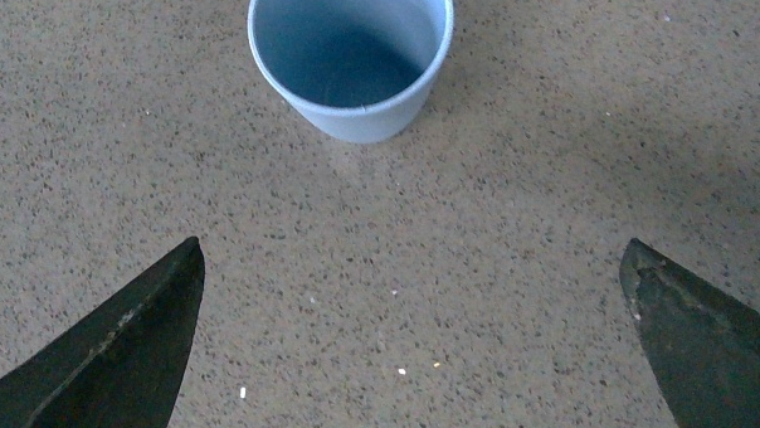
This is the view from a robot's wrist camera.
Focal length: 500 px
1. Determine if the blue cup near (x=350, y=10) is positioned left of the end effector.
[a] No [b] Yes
b
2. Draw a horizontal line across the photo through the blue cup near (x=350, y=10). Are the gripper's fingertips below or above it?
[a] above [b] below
b
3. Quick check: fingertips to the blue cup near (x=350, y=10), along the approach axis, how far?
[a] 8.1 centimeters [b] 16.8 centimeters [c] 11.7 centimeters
b
